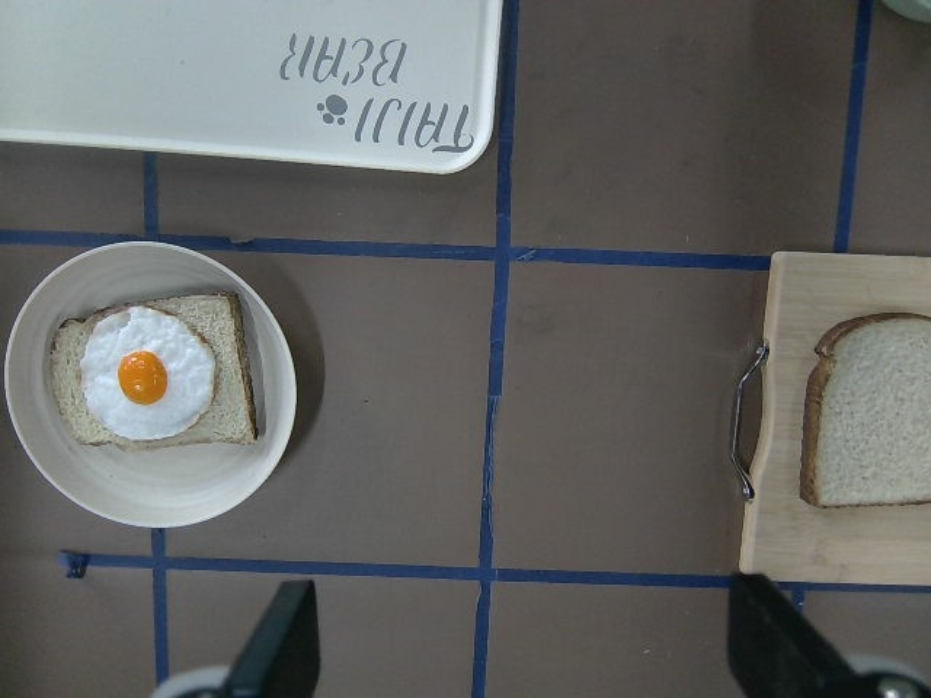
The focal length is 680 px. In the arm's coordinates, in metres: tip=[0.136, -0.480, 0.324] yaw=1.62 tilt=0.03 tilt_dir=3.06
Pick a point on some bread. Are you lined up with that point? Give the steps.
Bread: at (214, 313)
Spot straight below the gripper: (484, 392)
Offset right in the picture ≈ -0.183 m
Offset up in the picture ≈ 0.062 m
Picture right, in the arm's axes = (cos(yaw), sin(yaw)) = (cos(1.62), sin(1.62)) = (-0.049, 0.999)
Picture up, in the arm's axes = (-sin(yaw), cos(yaw)) = (-0.999, -0.049)
Move = offset right × picture right + offset up × picture up = -0.183 × (-0.049, 0.999) + 0.062 × (-0.999, -0.049) = (-0.053, -0.186) m
New position = tip + move = (0.136, -0.480) + (-0.053, -0.186) = (0.083, -0.666) m
Length of the move = √((-0.053)² + (-0.186)²) = 0.193 m
Lined up (within 0.02 m)? 0.193 ≥ 0.02, so no
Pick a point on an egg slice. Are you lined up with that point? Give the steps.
Egg slice: at (147, 367)
Spot straight below the gripper: (484, 392)
Offset right in the picture ≈ -0.226 m
Offset up in the picture ≈ 0.027 m
Picture right, in the arm's axes = (cos(yaw), sin(yaw)) = (cos(1.62), sin(1.62)) = (-0.049, 0.999)
Picture up, in the arm's axes = (-sin(yaw), cos(yaw)) = (-0.999, -0.049)
Move = offset right × picture right + offset up × picture up = -0.226 × (-0.049, 0.999) + 0.027 × (-0.999, -0.049) = (-0.016, -0.227) m
New position = tip + move = (0.136, -0.480) + (-0.016, -0.227) = (0.120, -0.707) m
Length of the move = √((-0.016)² + (-0.227)²) = 0.228 m
Lined up (within 0.02 m)? 0.228 ≥ 0.02, so no
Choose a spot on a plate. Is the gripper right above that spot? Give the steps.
Plate: at (179, 486)
Spot straight below the gripper: (484, 392)
Offset right in the picture ≈ -0.222 m
Offset up in the picture ≈ -0.063 m
Picture right, in the arm's axes = (cos(yaw), sin(yaw)) = (cos(1.62), sin(1.62)) = (-0.049, 0.999)
Picture up, in the arm's axes = (-sin(yaw), cos(yaw)) = (-0.999, -0.049)
Move = offset right × picture right + offset up × picture up = -0.222 × (-0.049, 0.999) + (-0.063) × (-0.999, -0.049) = (0.074, -0.219) m
New position = tip + move = (0.136, -0.480) + (0.074, -0.219) = (0.210, -0.699) m
Length of the move = √(0.074² + (-0.219)²) = 0.231 m
Lined up (within 0.02 m)? 0.231 ≥ 0.02, so no
